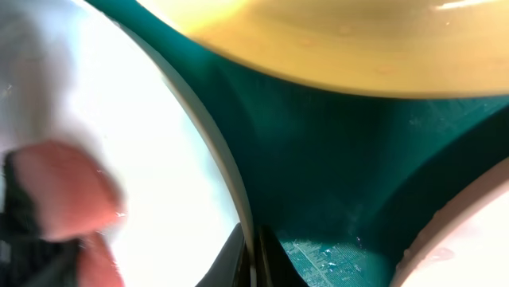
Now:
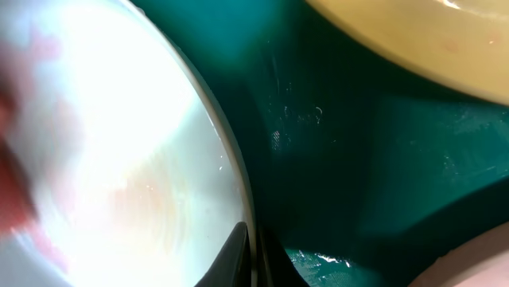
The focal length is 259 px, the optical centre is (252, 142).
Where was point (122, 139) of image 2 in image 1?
[105, 107]
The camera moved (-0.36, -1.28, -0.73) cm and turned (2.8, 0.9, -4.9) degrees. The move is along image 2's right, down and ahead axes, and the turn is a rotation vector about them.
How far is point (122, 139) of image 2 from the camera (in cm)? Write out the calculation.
Match in image 1: (105, 107)
Lens distortion: small
Corrected for the turn = (105, 107) rotated by (-2.8, -0.9, 4.9) degrees = (104, 107)
Parallax in y = 107 − 139 = -32 px
Pixels from centre = 107 − 142 = -35 px
Depth = (focal length × move down − pixels from centre × move ahead) ÷ parallax = (259 × (-1.28) − (-35) × (-0.73)) ÷ (-32) = (-331.52 − 25.55) ÷ (-32) = -357.07 ÷ (-32) = 11.2 cm
